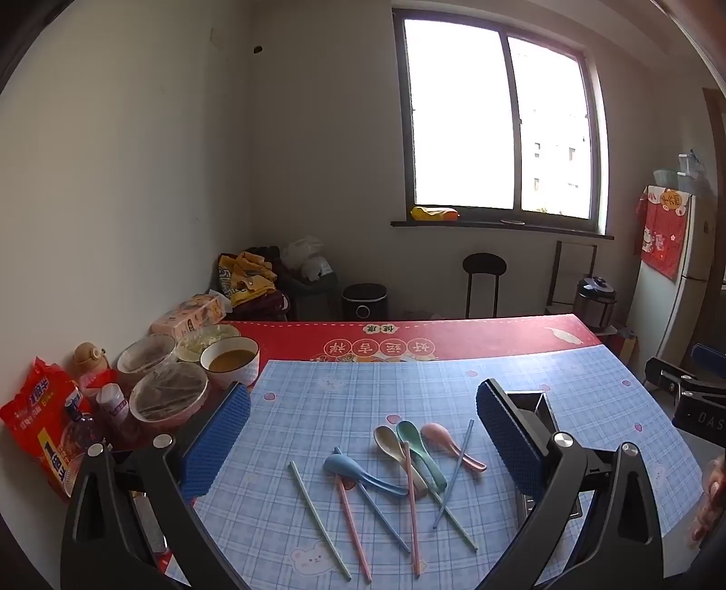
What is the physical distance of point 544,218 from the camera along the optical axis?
1.438m

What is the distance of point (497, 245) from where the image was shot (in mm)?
1415

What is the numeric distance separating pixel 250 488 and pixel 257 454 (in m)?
0.073

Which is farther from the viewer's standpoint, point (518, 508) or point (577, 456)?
point (518, 508)

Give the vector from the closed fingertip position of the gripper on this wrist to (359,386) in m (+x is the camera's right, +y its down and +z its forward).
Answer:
(-0.002, 0.149, 0.456)

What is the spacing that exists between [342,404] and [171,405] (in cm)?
34.9

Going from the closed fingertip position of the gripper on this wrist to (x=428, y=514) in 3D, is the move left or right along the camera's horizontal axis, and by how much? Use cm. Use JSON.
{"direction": "right", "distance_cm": 9.7}

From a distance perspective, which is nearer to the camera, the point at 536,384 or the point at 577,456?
the point at 577,456

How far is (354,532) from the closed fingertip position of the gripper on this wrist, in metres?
0.319

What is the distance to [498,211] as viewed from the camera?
57.56 inches

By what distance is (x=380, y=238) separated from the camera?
145.4 centimetres

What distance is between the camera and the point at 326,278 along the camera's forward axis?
1.359 m

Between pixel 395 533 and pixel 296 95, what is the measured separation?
1.741 m

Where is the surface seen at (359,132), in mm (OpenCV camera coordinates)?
(-6, -880, 1264)

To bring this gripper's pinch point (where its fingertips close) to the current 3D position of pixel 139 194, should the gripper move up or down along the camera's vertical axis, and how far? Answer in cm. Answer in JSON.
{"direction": "up", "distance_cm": 37.3}

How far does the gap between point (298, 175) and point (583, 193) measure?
6.163 ft

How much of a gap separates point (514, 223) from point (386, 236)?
0.733 meters

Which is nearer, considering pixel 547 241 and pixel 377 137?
pixel 377 137

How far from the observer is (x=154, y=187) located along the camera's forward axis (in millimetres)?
686

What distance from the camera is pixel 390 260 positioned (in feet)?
4.889

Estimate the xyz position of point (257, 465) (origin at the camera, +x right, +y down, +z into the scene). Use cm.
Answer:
(-17.6, 27.9, 39.3)

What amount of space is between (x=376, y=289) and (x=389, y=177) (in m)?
0.594

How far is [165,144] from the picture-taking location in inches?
27.33

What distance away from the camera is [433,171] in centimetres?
142.4

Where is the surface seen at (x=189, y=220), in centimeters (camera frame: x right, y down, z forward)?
(-66.4, -31.5, 90.7)

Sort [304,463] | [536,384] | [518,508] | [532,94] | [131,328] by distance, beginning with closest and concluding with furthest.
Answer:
1. [518,508]
2. [304,463]
3. [536,384]
4. [131,328]
5. [532,94]

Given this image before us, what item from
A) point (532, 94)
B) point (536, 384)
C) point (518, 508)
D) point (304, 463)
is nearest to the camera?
point (518, 508)
